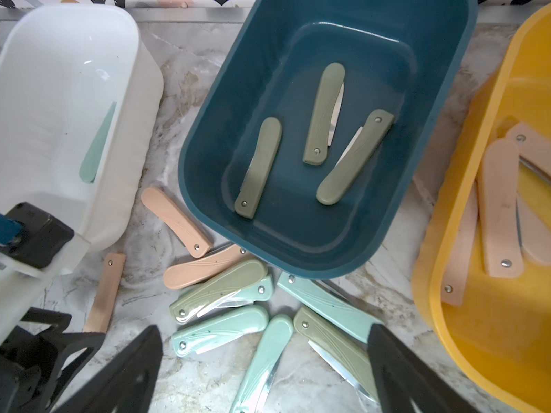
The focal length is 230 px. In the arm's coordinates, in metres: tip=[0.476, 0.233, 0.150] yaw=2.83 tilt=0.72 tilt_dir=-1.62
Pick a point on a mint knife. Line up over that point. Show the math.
Mint knife: pixel (260, 373)
Where the gripper would land: (296, 297)
Offset right in the image ≈ -0.033 m
Offset up in the image ≈ -0.061 m
Image right, in the arm's axes = (cos(yaw), sin(yaw)) = (cos(2.83), sin(2.83)) = (-0.952, 0.307)
Image up, in the arm's axes = (-sin(yaw), cos(yaw)) = (-0.307, -0.952)
Move = offset right · image right + offset up · image up = -0.033 · (-0.952, 0.307) + (-0.061) · (-0.307, -0.952) = (0.050, 0.048) m
Goal = tip + move = (0.476, 0.233) + (0.050, 0.048) = (0.526, 0.281) m
Distance to move = √(0.050² + 0.048²) = 0.069 m
Lined up to begin with (within 0.02 m)? 0.069 ≥ 0.02, so no
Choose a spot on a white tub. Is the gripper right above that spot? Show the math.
White tub: pixel (76, 62)
Where the gripper would land: (296, 297)
Offset right in the image ≈ -0.282 m
Offset up in the image ≈ 0.266 m
Image right, in the arm's axes = (cos(yaw), sin(yaw)) = (cos(2.83), sin(2.83)) = (-0.952, 0.307)
Image up, in the arm's axes = (-sin(yaw), cos(yaw)) = (-0.307, -0.952)
Move = offset right · image right + offset up · image up = -0.282 · (-0.952, 0.307) + 0.266 · (-0.307, -0.952) = (0.187, -0.340) m
Goal = tip + move = (0.476, 0.233) + (0.187, -0.340) = (0.663, -0.107) m
Distance to move = √(0.187² + (-0.340)²) = 0.388 m
Lined up (within 0.02 m)? 0.388 ≥ 0.02, so no
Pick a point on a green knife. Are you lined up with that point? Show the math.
Green knife: pixel (205, 336)
Where the gripper would land: (296, 297)
Offset right in the image ≈ -0.086 m
Offset up in the image ≈ -0.036 m
Image right, in the arm's axes = (cos(yaw), sin(yaw)) = (cos(2.83), sin(2.83)) = (-0.952, 0.307)
Image up, in the arm's axes = (-sin(yaw), cos(yaw)) = (-0.307, -0.952)
Move = offset right · image right + offset up · image up = -0.086 · (-0.952, 0.307) + (-0.036) · (-0.307, -0.952) = (0.093, 0.008) m
Goal = tip + move = (0.476, 0.233) + (0.093, 0.008) = (0.569, 0.241) m
Distance to move = √(0.093² + 0.008²) = 0.093 m
Lined up (within 0.02 m)? 0.093 ≥ 0.02, so no
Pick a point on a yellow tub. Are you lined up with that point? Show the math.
Yellow tub: pixel (522, 333)
Where the gripper would land: (296, 297)
Offset right in the image ≈ 0.168 m
Offset up in the image ≈ -0.019 m
Image right, in the arm's axes = (cos(yaw), sin(yaw)) = (cos(2.83), sin(2.83)) = (-0.952, 0.307)
Image up, in the arm's axes = (-sin(yaw), cos(yaw)) = (-0.307, -0.952)
Move = offset right · image right + offset up · image up = 0.168 · (-0.952, 0.307) + (-0.019) · (-0.307, -0.952) = (-0.154, 0.070) m
Goal = tip + move = (0.476, 0.233) + (-0.154, 0.070) = (0.322, 0.303) m
Distance to move = √((-0.154)² + 0.070²) = 0.169 m
Lined up (within 0.02 m)? 0.169 ≥ 0.02, so no
